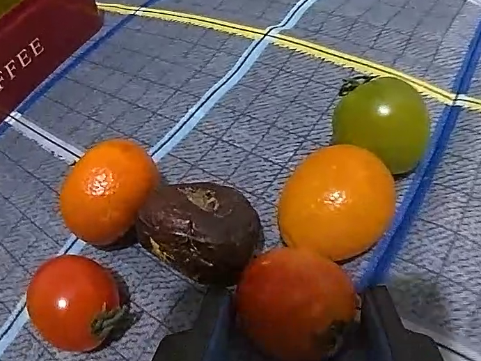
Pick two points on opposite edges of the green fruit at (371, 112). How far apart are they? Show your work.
Physical span ≈ 3.4 cm
Edge pixels: (341, 97), (427, 142)
Span in the image = √((427 - 341)² + (142 - 97)²) = 97 px
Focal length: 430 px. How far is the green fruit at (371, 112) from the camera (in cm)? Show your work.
Distance from the camera = focal length · physical span / span in the image = 430 · 3.4 / 97 = 15.1 cm
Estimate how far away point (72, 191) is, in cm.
12.8
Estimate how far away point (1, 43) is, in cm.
18.2
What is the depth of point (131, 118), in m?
0.191
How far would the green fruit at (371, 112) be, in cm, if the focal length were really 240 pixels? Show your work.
Distance from the camera = focal length · physical span / span in the image = 240 · 3.4 / 97 = 8.4 cm
